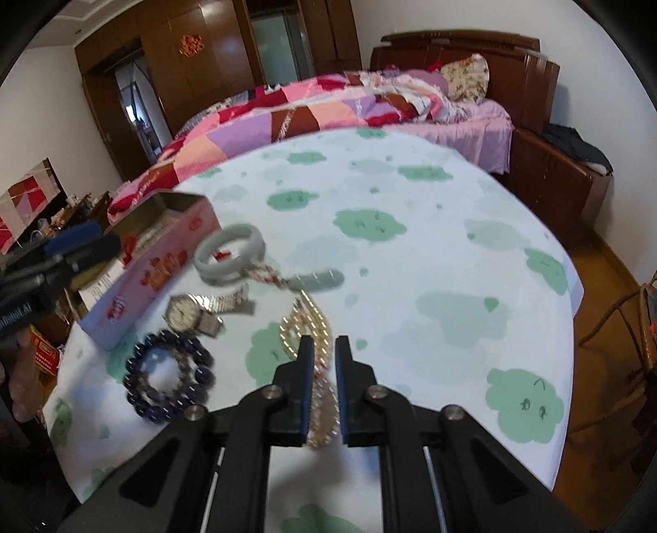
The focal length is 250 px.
Q: Let me know the depth of the point at 305,270. In centimetres, please. Number only.
A: 21.0
Q: Can you tell if the point at 113,285 is more than 10 centimetres away from the camera? Reply YES or NO.
A: YES
Q: What depth would a depth sensor at the camera report for the point at 436,318? In centimetres, please. Number only.
A: 15.4
Q: Find the distance between the point at 493,175 and the camera. In centimetres, please. Number only.
A: 107.6
Q: distance from the point at 234,382 to the point at 113,285? In centimetres, please. Number only.
A: 14.9
Q: how far apart the point at 206,88 and the point at 305,270
In centimetres, please. Number only.
A: 337.8
Q: Distance of the point at 336,434 from the lens? In centimetres, please. Number only.
A: 11.6
